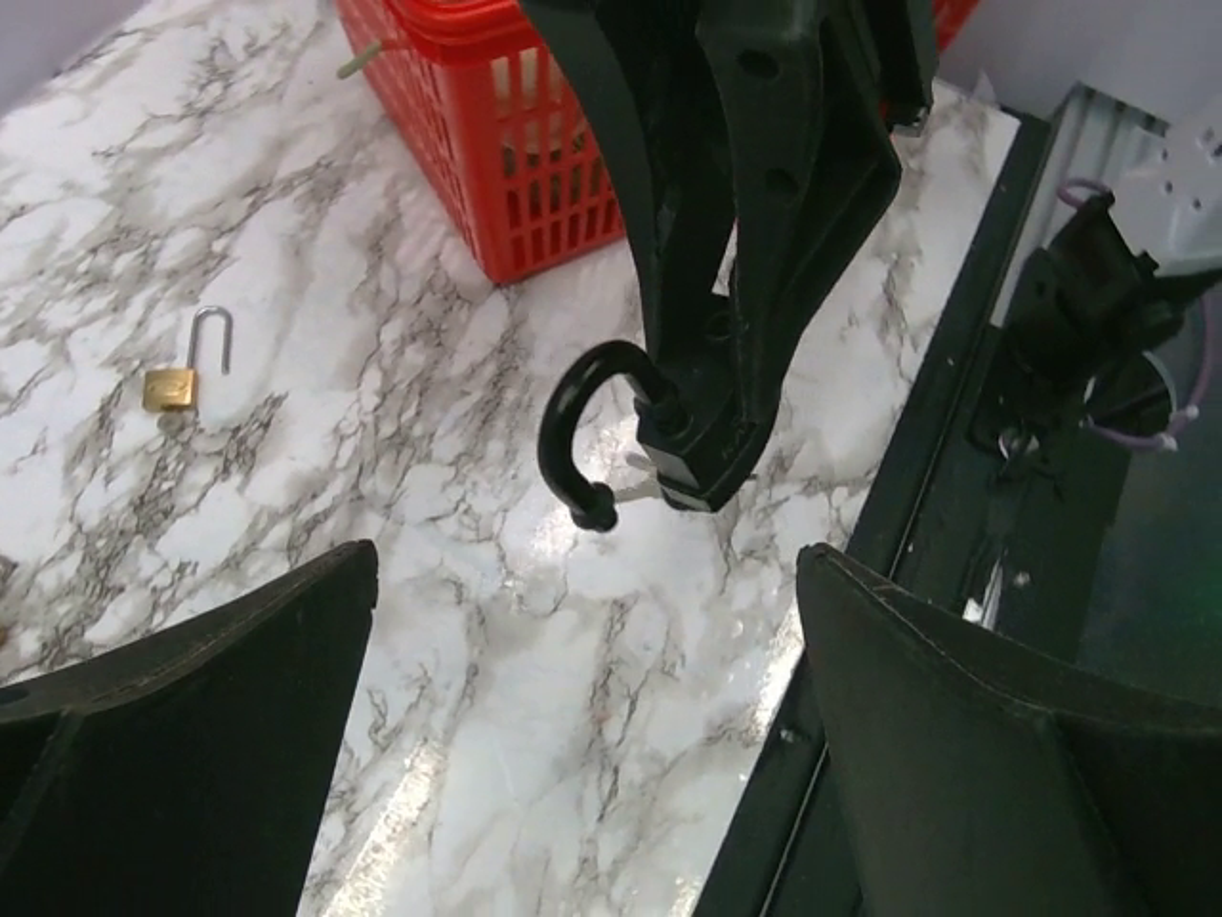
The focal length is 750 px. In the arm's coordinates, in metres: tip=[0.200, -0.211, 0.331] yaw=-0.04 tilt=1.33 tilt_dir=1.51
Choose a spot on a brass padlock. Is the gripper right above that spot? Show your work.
Brass padlock: pixel (172, 390)
Going straight down, the gripper lands at: (563, 737)
Error right in the picture ≈ -0.260 m
Error up in the picture ≈ 0.207 m
Picture right, in the arm's axes = (cos(yaw), sin(yaw)) = (cos(-0.04), sin(-0.04)) = (0.999, -0.040)
Picture up, in the arm's axes = (-sin(yaw), cos(yaw)) = (0.040, 0.999)
Move = error right × picture right + error up × picture up = -0.260 × (0.999, -0.040) + 0.207 × (0.040, 0.999) = (-0.251, 0.217) m
Target = tip + move = (0.200, -0.211) + (-0.251, 0.217) = (-0.051, 0.006) m
Length of the move = √((-0.251)² + 0.217²) = 0.332 m
Lined up (within 0.02 m)? 0.332 ≥ 0.02, so no
